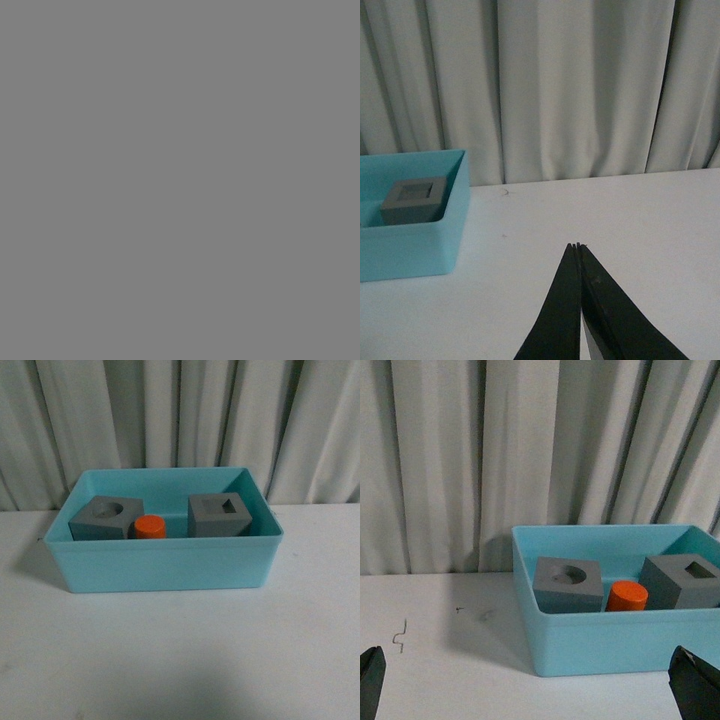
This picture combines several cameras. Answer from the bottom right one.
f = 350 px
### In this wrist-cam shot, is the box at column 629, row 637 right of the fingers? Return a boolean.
true

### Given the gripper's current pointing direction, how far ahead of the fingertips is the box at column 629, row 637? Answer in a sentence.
Projected onto the approach axis, the distance from the fingertips to the box at column 629, row 637 comes to 8.9 inches.

